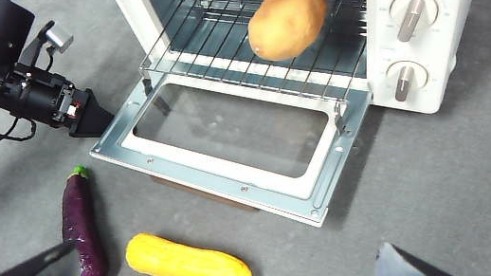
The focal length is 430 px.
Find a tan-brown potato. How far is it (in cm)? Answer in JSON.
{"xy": [288, 20], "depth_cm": 40.9}
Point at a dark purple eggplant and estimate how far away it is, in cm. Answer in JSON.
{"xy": [81, 225], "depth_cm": 46.8}
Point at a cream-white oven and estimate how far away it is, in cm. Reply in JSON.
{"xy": [435, 56], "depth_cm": 37.7}
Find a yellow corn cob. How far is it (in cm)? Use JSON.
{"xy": [189, 264], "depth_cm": 41.3}
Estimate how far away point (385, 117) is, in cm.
48.8
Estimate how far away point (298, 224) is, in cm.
44.5
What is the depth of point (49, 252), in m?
0.115
